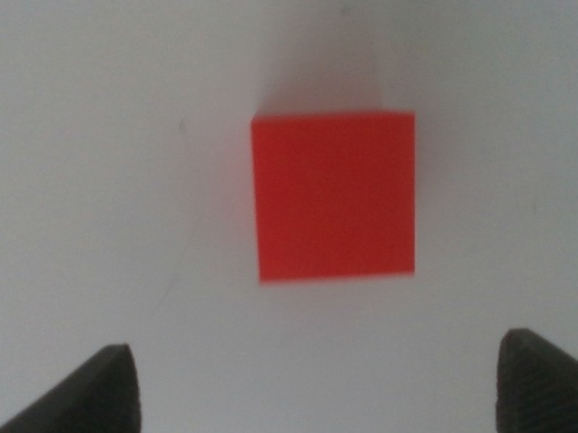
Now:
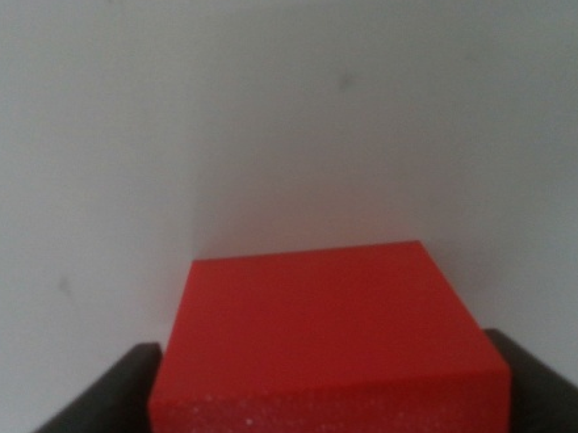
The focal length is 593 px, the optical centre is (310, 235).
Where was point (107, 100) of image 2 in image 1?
[210, 45]
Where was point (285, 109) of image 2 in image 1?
[304, 53]
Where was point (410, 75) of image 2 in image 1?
[371, 37]
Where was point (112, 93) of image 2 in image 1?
[213, 42]
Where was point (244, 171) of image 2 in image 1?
[281, 87]
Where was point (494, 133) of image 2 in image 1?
[418, 70]
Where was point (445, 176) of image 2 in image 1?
[392, 94]
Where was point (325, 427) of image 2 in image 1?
[323, 174]
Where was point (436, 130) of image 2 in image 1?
[386, 68]
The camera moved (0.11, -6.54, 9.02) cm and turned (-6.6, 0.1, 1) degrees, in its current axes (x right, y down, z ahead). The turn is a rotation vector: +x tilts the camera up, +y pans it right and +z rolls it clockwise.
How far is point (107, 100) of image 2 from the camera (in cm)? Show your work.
Match in image 1: (210, 45)
Lens distortion: small
Corrected for the turn = (210, 45) rotated by (6.6, -0.1, -1) degrees = (200, -32)
Disparity in y = -32 − 100 = -132 px
Pixels from centre = -32 − 235 = -267 px
Depth = (focal length × move down − pixels from centre × move ahead) / disparity = (593 × (-6.54) − (-267) × 9.02) / (-132) = (-3878.22 − (-2408.34)) / (-132) = -1469.88 / (-132) = 11.1 cm
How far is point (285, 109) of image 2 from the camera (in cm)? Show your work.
Match in image 1: (304, 53)
Lens distortion: small
Corrected for the turn = (304, 53) rotated by (6.6, -0.1, -1) degrees = (299, -25)
Disparity in y = -25 − 109 = -134 px
Pixels from centre = -25 − 235 = -260 px
Depth = (focal length × move down − pixels from centre × move ahead) / disparity = (593 × (-6.54) − (-260) × 9.02) / (-134) = (-3878.22 − (-2345.2)) / (-134) = -1533.02 / (-134) = 11.4 cm
